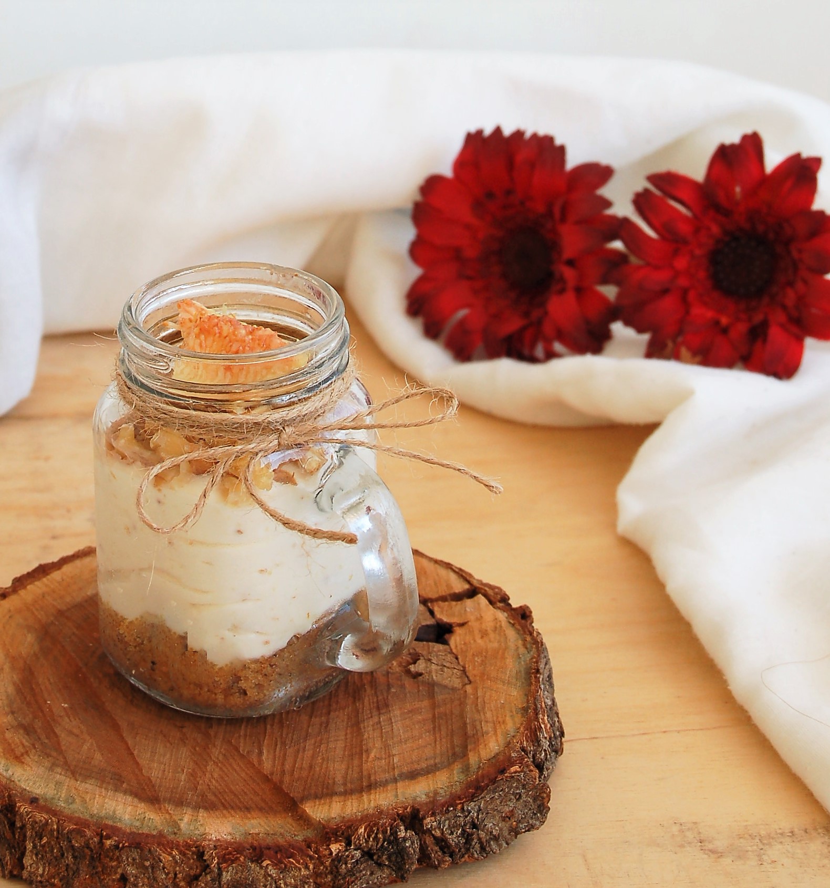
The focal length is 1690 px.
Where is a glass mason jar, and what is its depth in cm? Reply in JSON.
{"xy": [233, 554], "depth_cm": 46.6}
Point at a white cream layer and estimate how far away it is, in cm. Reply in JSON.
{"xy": [218, 563], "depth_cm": 46.7}
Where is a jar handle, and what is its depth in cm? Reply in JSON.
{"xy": [376, 564], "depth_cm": 46.9}
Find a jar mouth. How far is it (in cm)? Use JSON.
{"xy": [250, 304], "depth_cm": 50.8}
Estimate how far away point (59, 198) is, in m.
0.718
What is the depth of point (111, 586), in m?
0.491
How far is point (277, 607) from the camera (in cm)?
47.6
